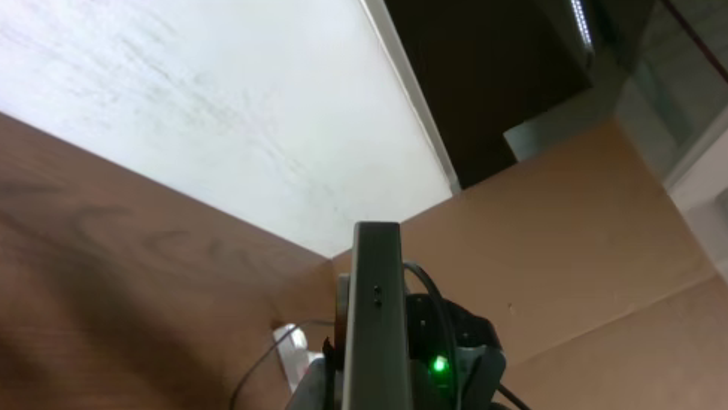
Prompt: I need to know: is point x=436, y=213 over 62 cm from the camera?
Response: yes

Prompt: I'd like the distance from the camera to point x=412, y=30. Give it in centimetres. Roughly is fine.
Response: 77 cm

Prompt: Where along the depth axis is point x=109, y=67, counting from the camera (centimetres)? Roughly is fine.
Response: 48 cm

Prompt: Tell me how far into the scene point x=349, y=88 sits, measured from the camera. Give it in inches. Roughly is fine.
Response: 26 in

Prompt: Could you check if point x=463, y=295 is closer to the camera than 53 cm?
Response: no

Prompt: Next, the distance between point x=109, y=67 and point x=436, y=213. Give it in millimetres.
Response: 814 mm

